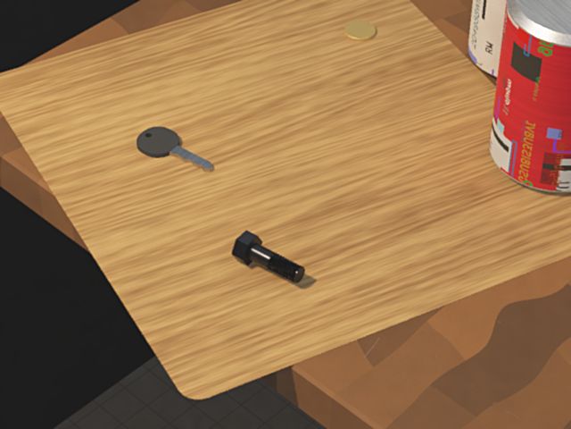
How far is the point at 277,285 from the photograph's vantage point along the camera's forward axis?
88.5 cm

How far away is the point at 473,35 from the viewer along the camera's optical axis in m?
1.01

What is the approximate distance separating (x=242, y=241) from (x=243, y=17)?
226 millimetres

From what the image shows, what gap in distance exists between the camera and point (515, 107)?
2.995 ft

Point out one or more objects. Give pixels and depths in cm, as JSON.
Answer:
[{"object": "bolt", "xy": [265, 256], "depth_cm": 88.4}, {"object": "coin", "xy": [359, 30], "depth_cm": 105.0}]

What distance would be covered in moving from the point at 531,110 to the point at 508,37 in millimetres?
42

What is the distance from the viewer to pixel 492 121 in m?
0.95

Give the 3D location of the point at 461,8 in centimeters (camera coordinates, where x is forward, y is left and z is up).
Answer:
(107.3, -11.4, 13.3)

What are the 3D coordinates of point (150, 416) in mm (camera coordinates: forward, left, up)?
(1852, 151, -226)

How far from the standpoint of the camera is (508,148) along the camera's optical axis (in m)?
0.93

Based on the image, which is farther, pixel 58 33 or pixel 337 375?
pixel 58 33

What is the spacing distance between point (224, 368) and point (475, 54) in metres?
0.29

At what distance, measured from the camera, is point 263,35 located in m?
1.05

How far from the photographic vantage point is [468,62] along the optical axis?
1.03m

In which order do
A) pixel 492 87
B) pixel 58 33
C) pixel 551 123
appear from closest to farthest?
pixel 551 123
pixel 492 87
pixel 58 33

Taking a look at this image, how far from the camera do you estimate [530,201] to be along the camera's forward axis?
0.94m

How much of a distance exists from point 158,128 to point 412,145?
0.15 meters

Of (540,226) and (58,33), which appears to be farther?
(58,33)
